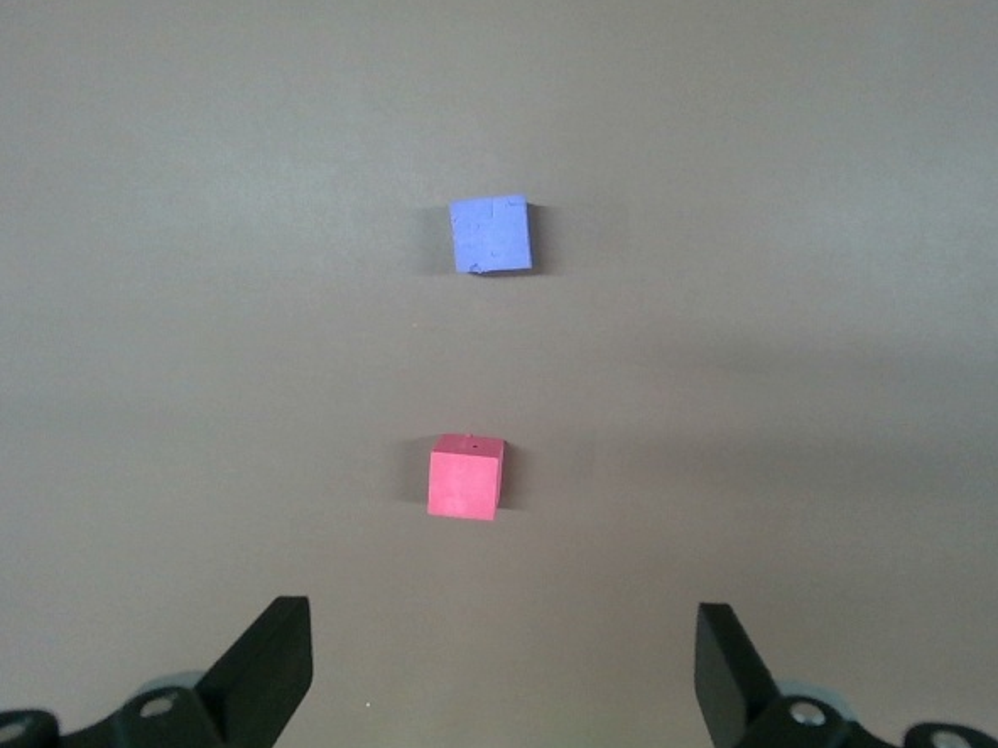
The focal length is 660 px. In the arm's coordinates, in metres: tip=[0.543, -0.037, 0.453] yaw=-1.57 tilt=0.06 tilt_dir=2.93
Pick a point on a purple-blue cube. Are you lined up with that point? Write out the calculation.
Purple-blue cube: at (492, 237)
Going straight down, the gripper lands at: (541, 385)
Gap right in the picture ≈ -0.037 m
Gap up in the picture ≈ 0.132 m
Picture right, in the arm's axes = (cos(yaw), sin(yaw)) = (cos(-1.57), sin(-1.57)) = (0.001, -1.000)
Picture up, in the arm's axes = (-sin(yaw), cos(yaw)) = (1.000, 0.001)
Move = gap right × picture right + gap up × picture up = -0.037 × (0.001, -1.000) + 0.132 × (1.000, 0.001) = (0.132, 0.037) m
Target = tip + move = (0.543, -0.037) + (0.132, 0.037) = (0.675, 0.000) m
Length of the move = √(0.132² + 0.037²) = 0.137 m
Lined up (within 0.02 m)? 0.137 ≥ 0.02, so no
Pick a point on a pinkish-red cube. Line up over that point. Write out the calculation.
Pinkish-red cube: at (465, 480)
Going straight down, the gripper lands at: (541, 385)
Gap right in the picture ≈ -0.068 m
Gap up in the picture ≈ -0.076 m
Picture right, in the arm's axes = (cos(yaw), sin(yaw)) = (cos(-1.57), sin(-1.57)) = (0.001, -1.000)
Picture up, in the arm's axes = (-sin(yaw), cos(yaw)) = (1.000, 0.001)
Move = gap right × picture right + gap up × picture up = -0.068 × (0.001, -1.000) + (-0.076) × (1.000, 0.001) = (-0.076, 0.068) m
Target = tip + move = (0.543, -0.037) + (-0.076, 0.068) = (0.467, 0.031) m
Length of the move = √((-0.076)² + 0.068²) = 0.102 m
Lined up before moving (within 0.02 m)? 0.102 ≥ 0.02, so no
